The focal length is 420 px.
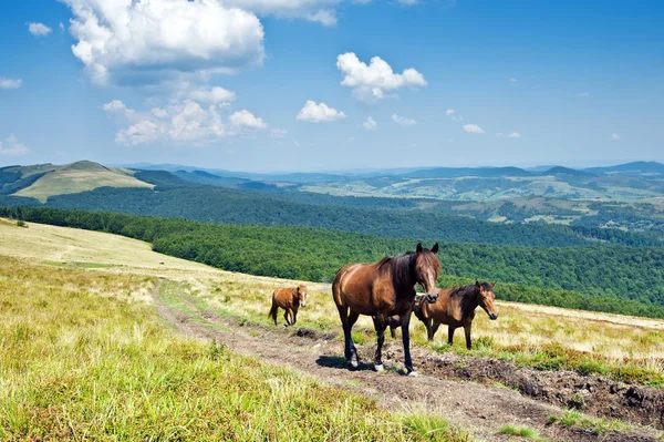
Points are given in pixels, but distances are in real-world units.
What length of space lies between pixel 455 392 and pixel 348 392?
10.1 ft

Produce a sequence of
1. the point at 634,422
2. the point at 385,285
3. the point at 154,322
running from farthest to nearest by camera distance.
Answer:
the point at 154,322 > the point at 385,285 > the point at 634,422

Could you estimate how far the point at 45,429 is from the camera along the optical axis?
4.43 meters

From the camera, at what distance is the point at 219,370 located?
735cm

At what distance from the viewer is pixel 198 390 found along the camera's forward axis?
6.09 metres

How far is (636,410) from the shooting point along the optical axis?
25.8 ft

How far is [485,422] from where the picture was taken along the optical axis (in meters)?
7.40

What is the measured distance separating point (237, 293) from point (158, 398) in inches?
1147

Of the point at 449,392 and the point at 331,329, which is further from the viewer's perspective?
the point at 331,329

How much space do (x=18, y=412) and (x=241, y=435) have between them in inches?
96.4

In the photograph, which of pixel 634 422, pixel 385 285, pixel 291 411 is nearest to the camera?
pixel 291 411

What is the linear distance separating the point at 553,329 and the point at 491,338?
41.2ft

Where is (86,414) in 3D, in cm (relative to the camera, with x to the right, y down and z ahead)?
(-280, 221, 482)

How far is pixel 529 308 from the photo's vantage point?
5609 centimetres

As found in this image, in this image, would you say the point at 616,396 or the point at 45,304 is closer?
the point at 616,396

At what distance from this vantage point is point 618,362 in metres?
10.2

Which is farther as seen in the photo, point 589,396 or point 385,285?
point 385,285

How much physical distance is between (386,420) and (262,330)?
14082mm

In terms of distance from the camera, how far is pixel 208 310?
83.0 ft

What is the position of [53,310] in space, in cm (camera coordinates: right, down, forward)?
(-939, 302, 1424)

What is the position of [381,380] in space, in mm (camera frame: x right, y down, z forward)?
(1138, 3682, 9758)

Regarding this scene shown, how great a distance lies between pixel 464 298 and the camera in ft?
48.9

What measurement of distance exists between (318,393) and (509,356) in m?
7.07
